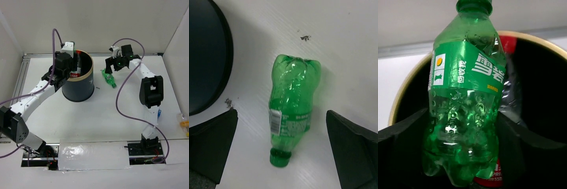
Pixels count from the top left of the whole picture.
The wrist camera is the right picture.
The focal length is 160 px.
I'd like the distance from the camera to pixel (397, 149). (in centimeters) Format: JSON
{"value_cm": 8.2}
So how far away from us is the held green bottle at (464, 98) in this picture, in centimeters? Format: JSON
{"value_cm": 11.9}
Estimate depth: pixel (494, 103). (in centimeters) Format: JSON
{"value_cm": 13.2}
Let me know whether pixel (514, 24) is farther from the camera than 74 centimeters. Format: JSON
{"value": false}
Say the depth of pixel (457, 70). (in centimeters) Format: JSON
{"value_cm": 12.0}
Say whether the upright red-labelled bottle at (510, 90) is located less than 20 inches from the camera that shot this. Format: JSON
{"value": true}
